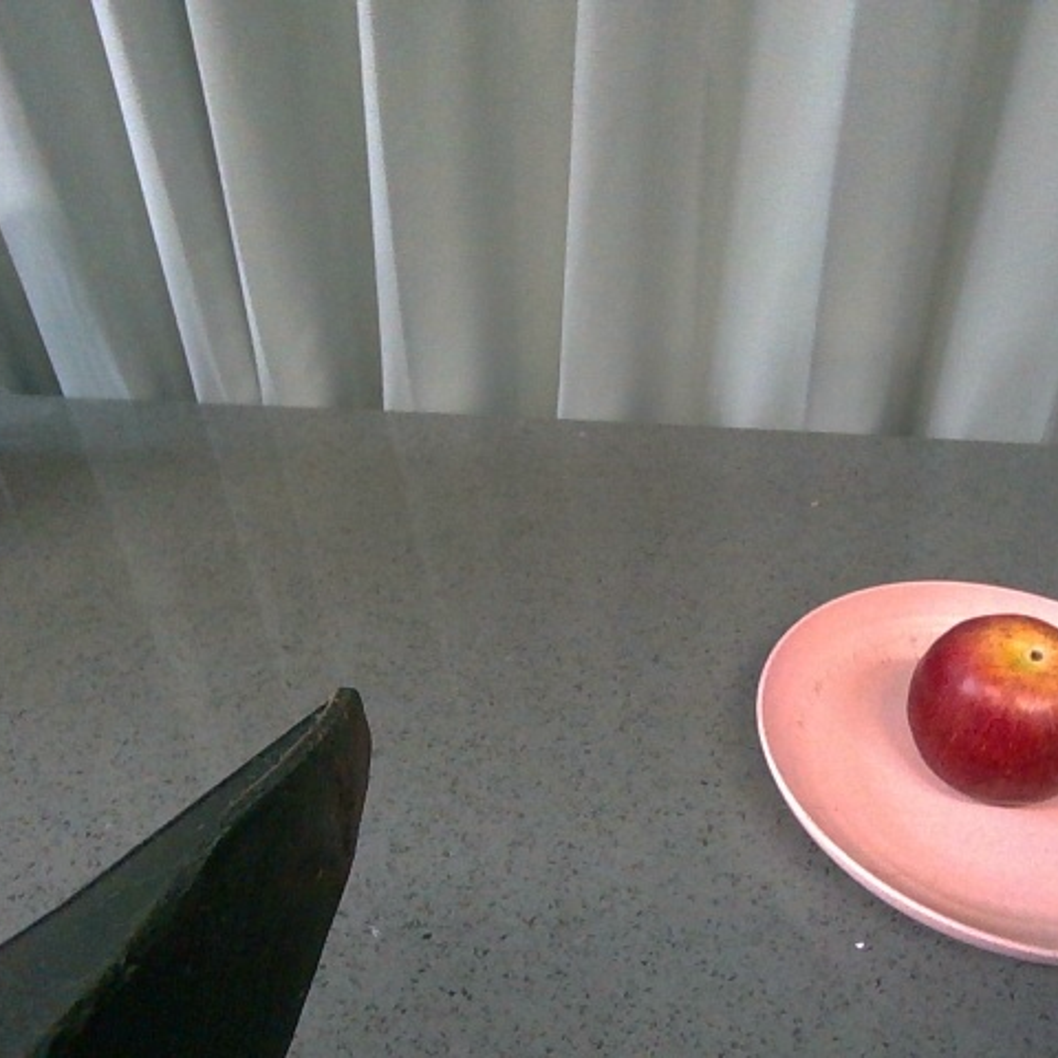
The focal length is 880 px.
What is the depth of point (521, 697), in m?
0.453
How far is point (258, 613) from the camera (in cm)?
51.7
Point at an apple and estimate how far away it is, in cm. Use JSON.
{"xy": [999, 688], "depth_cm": 35.7}
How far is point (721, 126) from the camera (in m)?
0.625
